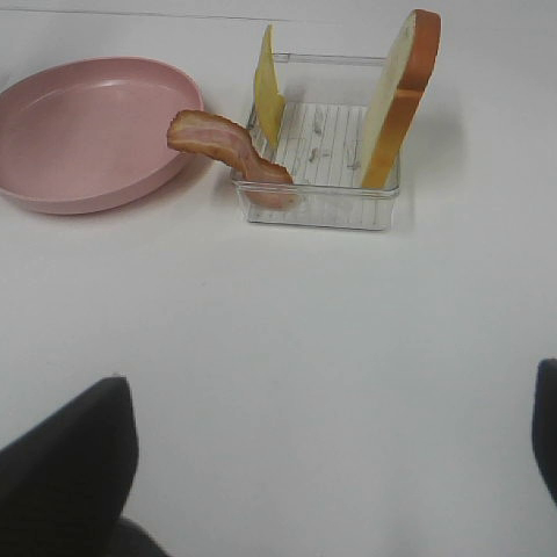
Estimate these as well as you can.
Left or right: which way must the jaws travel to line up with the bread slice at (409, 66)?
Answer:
From what I can see, right.
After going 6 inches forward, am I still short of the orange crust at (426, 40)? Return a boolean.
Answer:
true
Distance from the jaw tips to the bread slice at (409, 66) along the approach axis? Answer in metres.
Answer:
Roughly 0.325 metres ahead of the tips.
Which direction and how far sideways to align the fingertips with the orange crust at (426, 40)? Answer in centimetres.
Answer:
That's 7.7 centimetres to the right.
